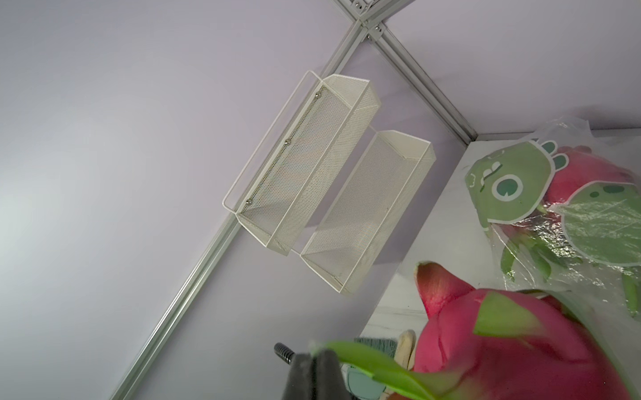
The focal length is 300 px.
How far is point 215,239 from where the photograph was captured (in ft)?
1.99

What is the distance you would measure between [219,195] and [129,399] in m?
0.42

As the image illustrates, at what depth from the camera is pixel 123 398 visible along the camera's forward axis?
1.907ft

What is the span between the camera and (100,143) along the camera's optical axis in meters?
0.52

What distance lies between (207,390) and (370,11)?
0.82 m

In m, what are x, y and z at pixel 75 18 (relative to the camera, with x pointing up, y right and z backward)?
(0.285, -0.412, -0.486)

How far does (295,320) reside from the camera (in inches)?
27.66

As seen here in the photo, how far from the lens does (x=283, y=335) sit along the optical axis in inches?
27.41

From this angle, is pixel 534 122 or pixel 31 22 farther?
pixel 534 122

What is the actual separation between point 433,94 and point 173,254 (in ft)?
2.25

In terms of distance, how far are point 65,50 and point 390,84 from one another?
25.16 inches

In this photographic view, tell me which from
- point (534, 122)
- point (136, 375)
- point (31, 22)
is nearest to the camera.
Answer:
point (31, 22)

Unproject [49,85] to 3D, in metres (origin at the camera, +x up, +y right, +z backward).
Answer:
(0.179, -0.455, -0.485)

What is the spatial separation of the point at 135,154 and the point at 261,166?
0.23 metres

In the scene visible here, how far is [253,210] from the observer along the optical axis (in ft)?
2.02

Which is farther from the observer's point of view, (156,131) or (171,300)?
(171,300)

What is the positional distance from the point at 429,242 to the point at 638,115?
1.312 feet

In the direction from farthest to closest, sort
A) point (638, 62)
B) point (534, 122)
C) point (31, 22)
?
1. point (534, 122)
2. point (31, 22)
3. point (638, 62)

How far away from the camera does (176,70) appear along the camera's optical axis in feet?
1.81

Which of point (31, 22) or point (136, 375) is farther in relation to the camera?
point (136, 375)

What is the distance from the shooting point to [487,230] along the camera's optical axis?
527mm

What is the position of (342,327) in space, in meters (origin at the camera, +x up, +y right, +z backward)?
(-0.296, 0.053, -0.749)

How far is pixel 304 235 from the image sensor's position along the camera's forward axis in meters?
0.68
